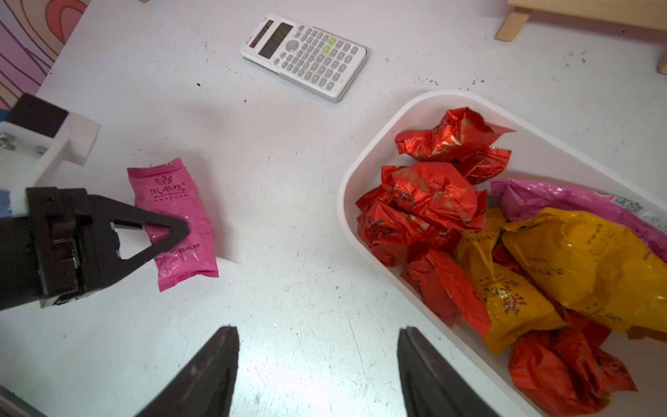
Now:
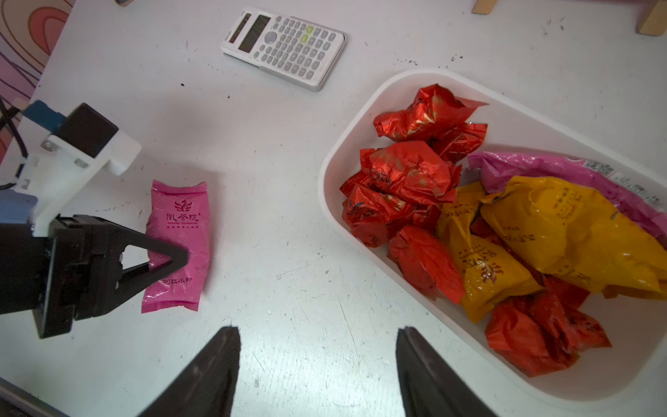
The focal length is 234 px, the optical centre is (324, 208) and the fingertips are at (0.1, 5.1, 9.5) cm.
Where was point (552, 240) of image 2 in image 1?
[582, 276]
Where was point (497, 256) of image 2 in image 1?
[520, 287]
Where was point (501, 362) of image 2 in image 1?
[522, 398]
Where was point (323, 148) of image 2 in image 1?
[341, 160]
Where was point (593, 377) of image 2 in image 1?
out of view
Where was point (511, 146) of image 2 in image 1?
[535, 174]
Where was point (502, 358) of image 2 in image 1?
[524, 395]
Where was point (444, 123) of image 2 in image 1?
[470, 146]
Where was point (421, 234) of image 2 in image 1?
[445, 258]
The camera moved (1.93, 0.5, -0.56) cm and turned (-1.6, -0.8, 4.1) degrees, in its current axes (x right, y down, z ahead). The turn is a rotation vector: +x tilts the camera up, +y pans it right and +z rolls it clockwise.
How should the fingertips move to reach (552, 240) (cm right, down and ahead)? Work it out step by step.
Match in image 1: (582, 276)
Lens distortion: small
Corrected for the turn = (582, 276) rotated by (1.6, 0.8, -4.1) degrees = (592, 251)
Parallax in x = 592 − 552 = 40 px
Pixels from centre = 592 − 324 = 268 px
Depth = (focal length × move right − pixels from centre × move ahead) / parallax = (234 × 1.93 − 268 × (-0.56)) / 40 = (451.62 − (-150.08)) / 40 = 601.7 / 40 = 15.0 cm
Right of the camera ≈ 14.7 cm
Down from the camera ≈ 1.9 cm
From the fingertips = (right, down, depth) − fingertips = (14.7, 1.9, 15.0) − (0.1, 5.1, 9.5) = (14.6, -3.2, 5.5) cm
Would the fingertips close on that exact spot? no
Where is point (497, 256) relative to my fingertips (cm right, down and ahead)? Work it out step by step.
Match in image 1: (520, 287)
Lens distortion: small
Corrected for the turn = (520, 287) rotated by (1.6, 0.8, -4.1) degrees = (529, 266)
Parallax in x = 529 − 497 = 32 px
Pixels from centre = 529 − 324 = 205 px
Depth = (focal length × move right − pixels from centre × move ahead) / parallax = (234 × 1.93 − 205 × (-0.56)) / 32 = (451.62 − (-114.8)) / 32 = 566.42 / 32 = 17.7 cm
Right of the camera ≈ 13.2 cm
Down from the camera ≈ 3.4 cm
From the fingertips = (right, down, depth) − fingertips = (13.2, 3.4, 17.7) − (0.1, 5.1, 9.5) = (13.1, -1.7, 8.2) cm
Would the fingertips close on that exact spot? no
